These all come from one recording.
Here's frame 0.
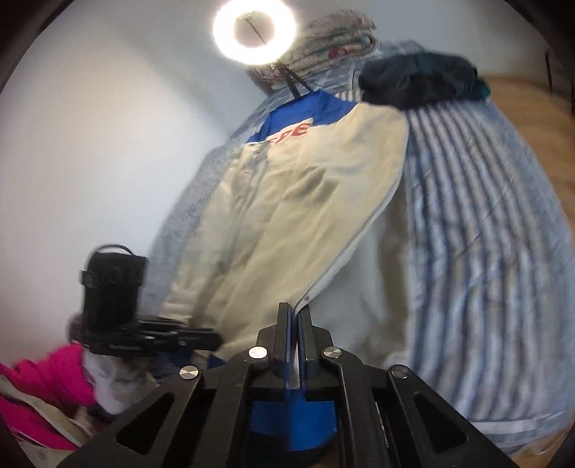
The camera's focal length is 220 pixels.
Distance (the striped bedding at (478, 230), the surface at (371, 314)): 15.6 cm
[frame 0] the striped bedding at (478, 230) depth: 18.1 cm
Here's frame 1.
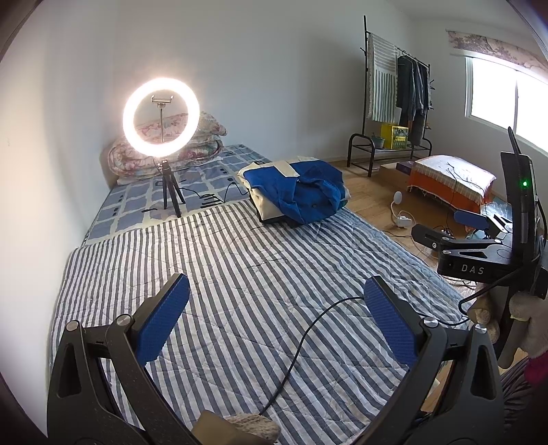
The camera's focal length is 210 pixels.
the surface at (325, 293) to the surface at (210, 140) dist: 108.3 cm
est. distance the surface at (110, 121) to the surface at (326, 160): 223.3 cm
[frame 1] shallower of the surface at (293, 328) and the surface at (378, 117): the surface at (293, 328)
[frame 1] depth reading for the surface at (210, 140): 115.8 cm
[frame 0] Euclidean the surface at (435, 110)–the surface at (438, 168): 20.6 cm
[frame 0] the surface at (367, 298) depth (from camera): 20.4 cm
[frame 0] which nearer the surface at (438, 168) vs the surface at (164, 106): the surface at (438, 168)
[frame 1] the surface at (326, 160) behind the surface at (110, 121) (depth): 123.0 cm
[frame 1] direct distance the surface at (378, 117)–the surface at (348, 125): 40.2 cm
